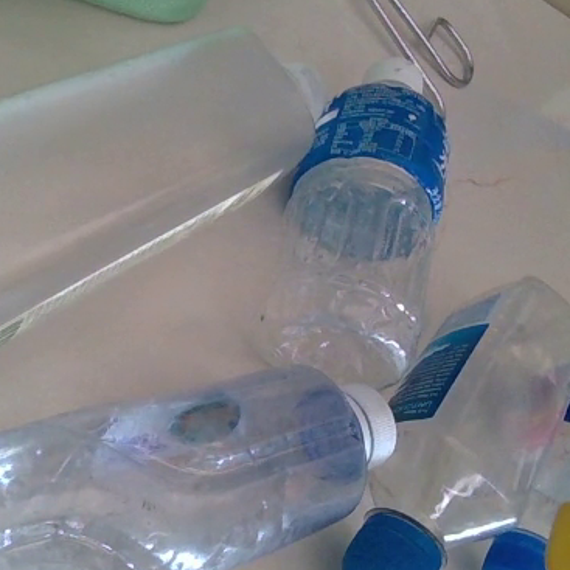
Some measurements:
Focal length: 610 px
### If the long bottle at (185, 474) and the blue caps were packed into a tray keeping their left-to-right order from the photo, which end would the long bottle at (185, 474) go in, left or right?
left

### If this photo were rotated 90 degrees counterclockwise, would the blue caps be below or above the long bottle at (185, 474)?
above

